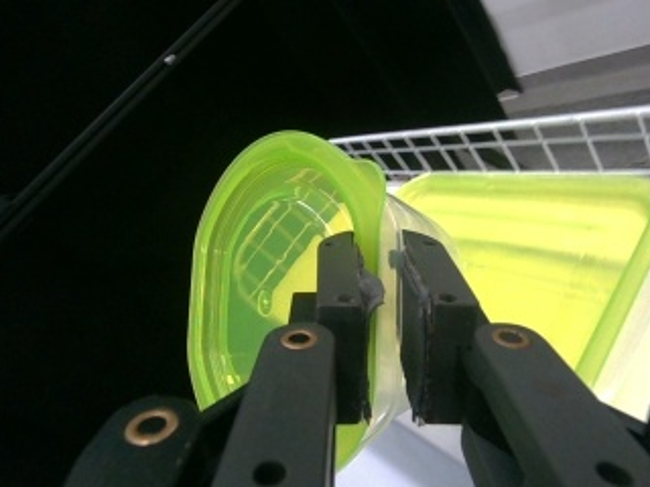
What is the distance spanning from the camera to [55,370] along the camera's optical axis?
1.095 metres

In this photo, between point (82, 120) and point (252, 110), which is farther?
point (252, 110)

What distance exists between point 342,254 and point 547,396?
5.8cm

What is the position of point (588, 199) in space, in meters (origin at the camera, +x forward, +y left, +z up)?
(0.189, -0.115, 0.019)

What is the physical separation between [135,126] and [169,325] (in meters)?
0.535

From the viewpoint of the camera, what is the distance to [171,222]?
119.3cm

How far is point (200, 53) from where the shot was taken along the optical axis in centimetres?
115.6

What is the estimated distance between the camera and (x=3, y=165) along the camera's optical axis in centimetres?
98.1

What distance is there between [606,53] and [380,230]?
1859 mm

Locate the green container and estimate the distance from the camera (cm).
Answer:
(265, 252), 19.5 cm

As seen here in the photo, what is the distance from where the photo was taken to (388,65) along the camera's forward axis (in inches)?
54.78

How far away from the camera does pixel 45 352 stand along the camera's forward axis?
107.8cm

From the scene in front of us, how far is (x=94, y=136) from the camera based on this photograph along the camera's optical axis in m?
1.043

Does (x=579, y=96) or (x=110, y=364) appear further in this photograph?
(x=579, y=96)

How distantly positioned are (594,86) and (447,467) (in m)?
1.637

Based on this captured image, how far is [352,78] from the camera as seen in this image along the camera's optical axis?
1392 millimetres

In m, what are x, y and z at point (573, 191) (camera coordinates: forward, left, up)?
(0.194, -0.112, 0.023)

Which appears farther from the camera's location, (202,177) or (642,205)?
(202,177)
